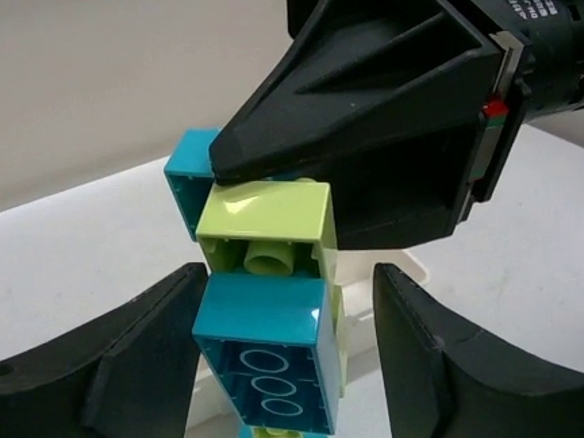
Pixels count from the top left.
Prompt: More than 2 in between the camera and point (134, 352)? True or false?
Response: true

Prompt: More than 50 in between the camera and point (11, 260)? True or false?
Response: false

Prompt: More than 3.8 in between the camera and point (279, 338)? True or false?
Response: true

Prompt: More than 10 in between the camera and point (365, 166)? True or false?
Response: false

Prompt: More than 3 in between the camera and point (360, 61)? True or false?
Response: true

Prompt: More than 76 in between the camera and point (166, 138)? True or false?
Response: false

